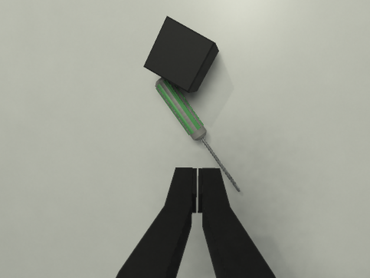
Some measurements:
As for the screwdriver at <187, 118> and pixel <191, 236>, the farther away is pixel <191, 236>.
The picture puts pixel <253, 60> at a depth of 22 centimetres.
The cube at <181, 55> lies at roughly 19 centimetres from the camera.
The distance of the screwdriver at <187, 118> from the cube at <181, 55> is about 7 centimetres.
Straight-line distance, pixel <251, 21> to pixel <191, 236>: 26 centimetres.
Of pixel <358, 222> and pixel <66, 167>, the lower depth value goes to pixel <358, 222>.
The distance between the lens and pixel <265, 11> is 20 centimetres.
